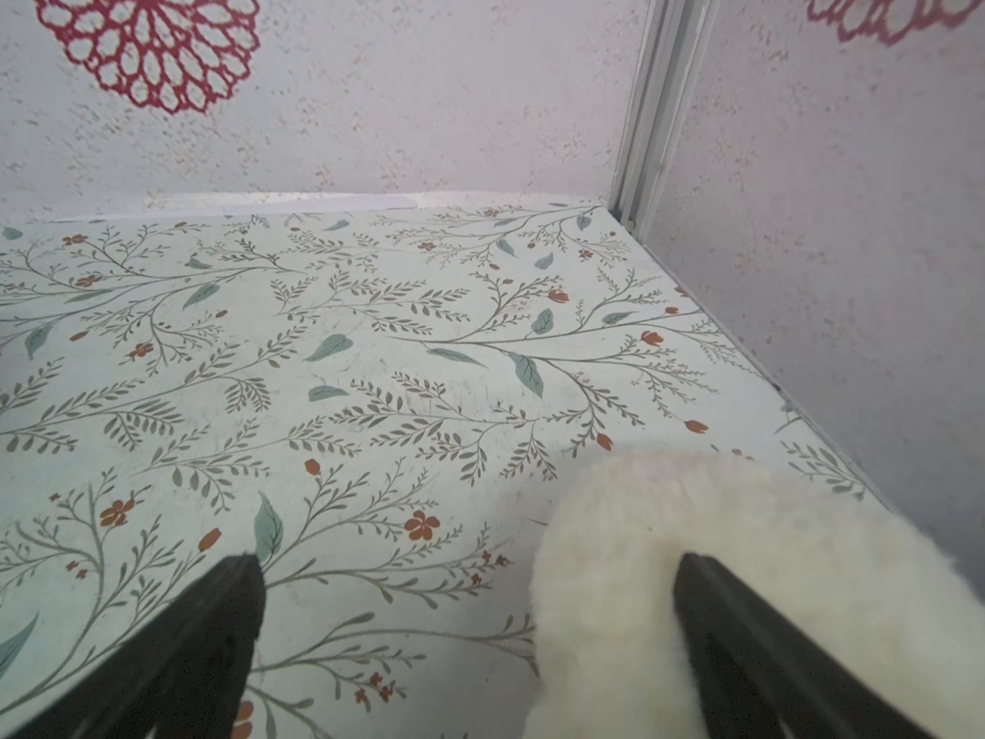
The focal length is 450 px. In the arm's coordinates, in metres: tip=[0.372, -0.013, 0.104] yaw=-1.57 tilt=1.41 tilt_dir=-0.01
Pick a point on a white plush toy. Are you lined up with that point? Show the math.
White plush toy: at (864, 583)
Going straight down, the gripper lands: below the image
Offset right in the image ≈ 0.096 m
Offset up in the image ≈ 0.007 m
Image right, in the arm's axes = (cos(yaw), sin(yaw)) = (cos(-1.57), sin(-1.57)) = (0.001, -1.000)
Image up, in the arm's axes = (-sin(yaw), cos(yaw)) = (1.000, 0.001)
Move = offset right × image right + offset up × image up = 0.096 × (0.001, -1.000) + 0.007 × (1.000, 0.001) = (0.007, -0.096) m
Goal = tip + move = (0.372, -0.013) + (0.007, -0.096) = (0.379, -0.109) m
Distance to move = √(0.007² + (-0.096)²) = 0.096 m
Lined up (within 0.02 m)? 0.096 ≥ 0.02, so no
